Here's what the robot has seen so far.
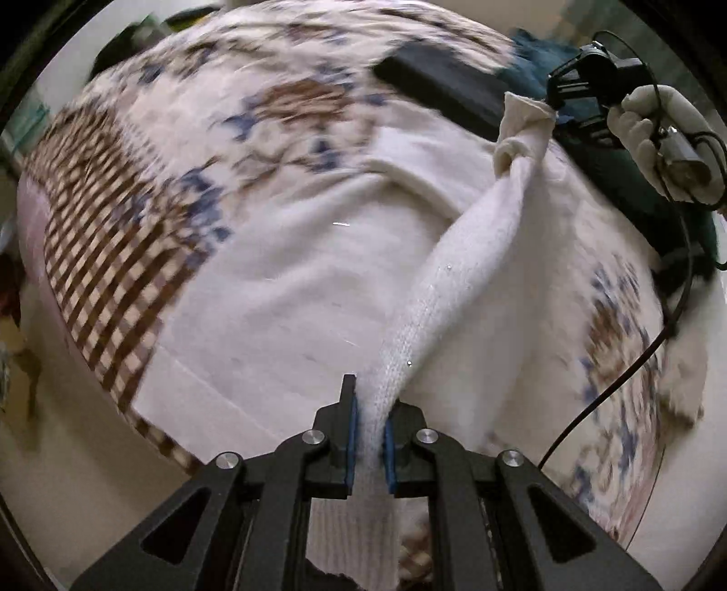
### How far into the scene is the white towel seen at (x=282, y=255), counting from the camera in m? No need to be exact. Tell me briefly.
That's 0.23 m.

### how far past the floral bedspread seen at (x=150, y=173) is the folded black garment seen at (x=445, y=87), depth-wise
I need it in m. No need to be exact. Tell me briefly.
Depth difference is 0.08 m.

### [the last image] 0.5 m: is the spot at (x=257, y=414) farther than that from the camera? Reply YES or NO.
NO

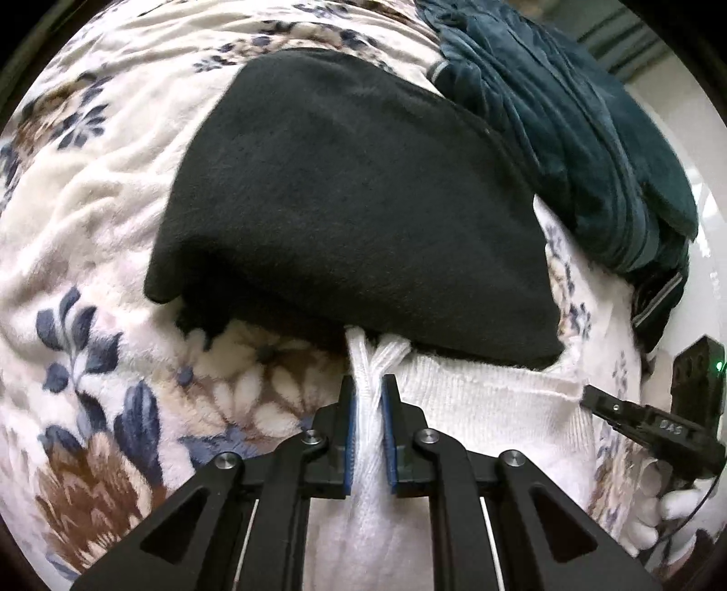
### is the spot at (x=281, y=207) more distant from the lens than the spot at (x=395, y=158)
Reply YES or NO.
NO

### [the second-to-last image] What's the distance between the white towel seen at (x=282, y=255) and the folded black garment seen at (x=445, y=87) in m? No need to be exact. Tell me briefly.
Best guess: 0.37 m.

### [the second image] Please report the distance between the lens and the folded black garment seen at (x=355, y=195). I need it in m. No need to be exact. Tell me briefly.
I'd say 0.12 m.

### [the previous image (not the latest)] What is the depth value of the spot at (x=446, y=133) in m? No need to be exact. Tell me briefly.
Close to 0.31 m.

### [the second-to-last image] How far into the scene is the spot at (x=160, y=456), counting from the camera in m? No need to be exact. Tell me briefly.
Somewhere near 0.18 m.

